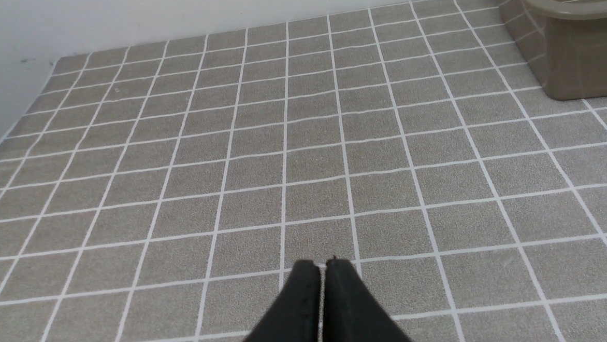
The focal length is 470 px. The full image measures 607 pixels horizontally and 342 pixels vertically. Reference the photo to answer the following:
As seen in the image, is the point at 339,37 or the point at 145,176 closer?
the point at 145,176

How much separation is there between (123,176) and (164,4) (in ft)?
0.84

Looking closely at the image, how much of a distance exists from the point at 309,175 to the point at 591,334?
0.20 m

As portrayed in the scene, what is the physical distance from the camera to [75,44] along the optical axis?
1.857 ft

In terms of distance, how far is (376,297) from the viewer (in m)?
0.26

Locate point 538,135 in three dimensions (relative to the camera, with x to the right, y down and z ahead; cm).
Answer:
(17.5, -2.7, 34.6)

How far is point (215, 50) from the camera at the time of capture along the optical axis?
0.52 meters

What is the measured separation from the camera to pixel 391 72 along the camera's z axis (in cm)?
44.1

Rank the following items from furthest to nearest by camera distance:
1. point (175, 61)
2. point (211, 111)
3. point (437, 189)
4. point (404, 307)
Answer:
point (175, 61)
point (211, 111)
point (437, 189)
point (404, 307)

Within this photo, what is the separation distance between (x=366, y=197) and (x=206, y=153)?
5.56 inches

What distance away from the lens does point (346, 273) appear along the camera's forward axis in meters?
0.10

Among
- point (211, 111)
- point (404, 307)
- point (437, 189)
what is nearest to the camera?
point (404, 307)

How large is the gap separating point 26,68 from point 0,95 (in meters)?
0.06

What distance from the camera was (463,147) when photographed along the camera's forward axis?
34.8cm

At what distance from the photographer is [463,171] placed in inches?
12.93

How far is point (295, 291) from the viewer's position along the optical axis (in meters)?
0.10

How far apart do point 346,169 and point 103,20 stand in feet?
1.23

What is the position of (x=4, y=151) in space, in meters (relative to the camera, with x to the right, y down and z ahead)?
(-0.264, -0.017, 0.421)

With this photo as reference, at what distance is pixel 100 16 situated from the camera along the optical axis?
54.7 cm

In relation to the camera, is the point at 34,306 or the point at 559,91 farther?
the point at 559,91

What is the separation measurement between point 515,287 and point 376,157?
0.14 metres

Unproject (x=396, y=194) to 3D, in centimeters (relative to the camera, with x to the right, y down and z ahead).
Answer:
(6.4, 1.6, 32.0)
